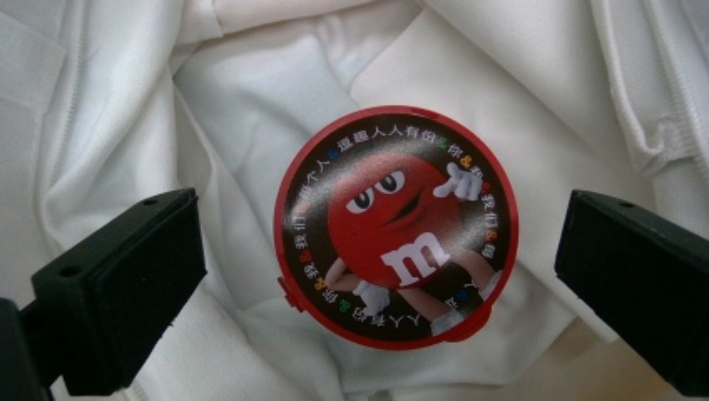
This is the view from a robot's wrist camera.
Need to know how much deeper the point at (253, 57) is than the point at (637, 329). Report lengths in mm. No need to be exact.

106

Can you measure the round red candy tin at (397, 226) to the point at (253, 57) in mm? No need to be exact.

130

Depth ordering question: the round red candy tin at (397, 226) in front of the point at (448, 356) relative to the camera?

yes

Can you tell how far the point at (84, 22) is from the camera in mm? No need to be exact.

130

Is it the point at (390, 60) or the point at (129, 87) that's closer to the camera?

point at (129, 87)

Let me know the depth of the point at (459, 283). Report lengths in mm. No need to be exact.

91

